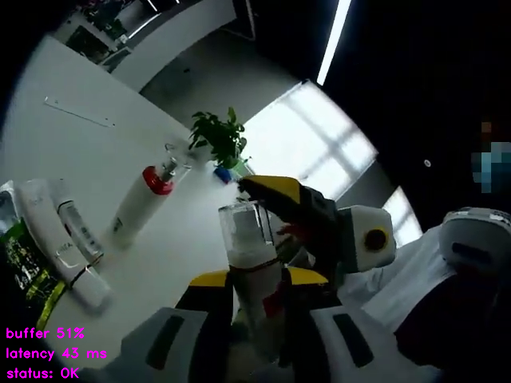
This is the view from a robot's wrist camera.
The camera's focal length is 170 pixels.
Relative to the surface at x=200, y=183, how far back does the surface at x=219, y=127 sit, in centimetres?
around 15.1 centimeters
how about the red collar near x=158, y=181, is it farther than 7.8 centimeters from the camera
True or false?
true
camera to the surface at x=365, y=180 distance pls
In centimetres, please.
around 228.3 centimeters
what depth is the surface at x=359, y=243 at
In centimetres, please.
around 15.2 centimeters
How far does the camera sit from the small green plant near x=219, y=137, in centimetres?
around 87.0 centimeters
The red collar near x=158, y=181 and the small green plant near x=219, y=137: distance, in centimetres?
around 76.1 centimeters
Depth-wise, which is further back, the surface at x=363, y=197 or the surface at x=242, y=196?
the surface at x=363, y=197
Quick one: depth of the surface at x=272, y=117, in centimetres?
around 249.5 centimeters
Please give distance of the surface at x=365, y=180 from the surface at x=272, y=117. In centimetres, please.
around 178.5 centimeters
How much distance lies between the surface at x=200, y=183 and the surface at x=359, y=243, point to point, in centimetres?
around 68.4 centimeters
